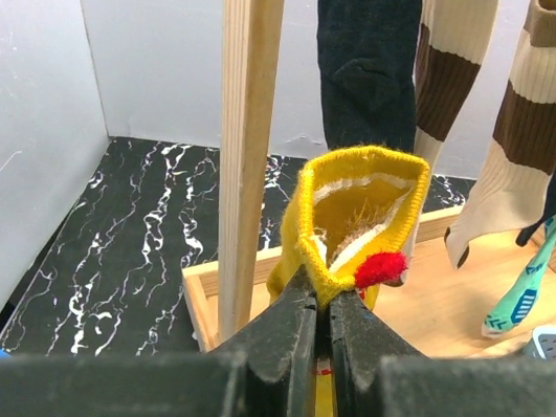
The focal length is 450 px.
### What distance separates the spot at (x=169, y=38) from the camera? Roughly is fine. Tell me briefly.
Roughly 0.71 metres.

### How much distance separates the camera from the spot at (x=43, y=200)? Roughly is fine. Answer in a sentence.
The depth is 0.65 metres.

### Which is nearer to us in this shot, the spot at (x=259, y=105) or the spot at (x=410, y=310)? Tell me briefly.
Going with the spot at (x=259, y=105).

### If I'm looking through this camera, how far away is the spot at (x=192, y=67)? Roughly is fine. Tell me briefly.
0.74 metres, roughly.

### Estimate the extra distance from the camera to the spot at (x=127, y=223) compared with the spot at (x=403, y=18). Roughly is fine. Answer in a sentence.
The spot at (x=127, y=223) is farther by 0.38 metres.

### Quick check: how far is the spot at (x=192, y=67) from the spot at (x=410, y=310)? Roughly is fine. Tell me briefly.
About 0.50 metres, straight-line.

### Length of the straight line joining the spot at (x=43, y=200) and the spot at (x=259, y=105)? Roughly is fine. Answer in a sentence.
It's about 0.50 metres.

